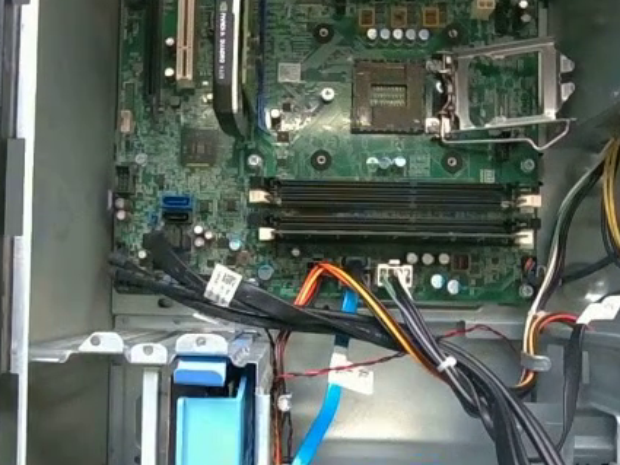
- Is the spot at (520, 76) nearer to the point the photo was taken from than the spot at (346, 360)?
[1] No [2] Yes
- [1]
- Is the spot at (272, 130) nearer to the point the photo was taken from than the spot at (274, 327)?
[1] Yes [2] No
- [2]
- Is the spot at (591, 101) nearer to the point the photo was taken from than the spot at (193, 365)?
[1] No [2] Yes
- [1]
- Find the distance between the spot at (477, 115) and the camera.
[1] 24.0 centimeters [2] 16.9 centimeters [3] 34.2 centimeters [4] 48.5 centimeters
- [3]
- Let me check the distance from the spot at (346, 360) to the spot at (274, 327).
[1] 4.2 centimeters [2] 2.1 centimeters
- [1]
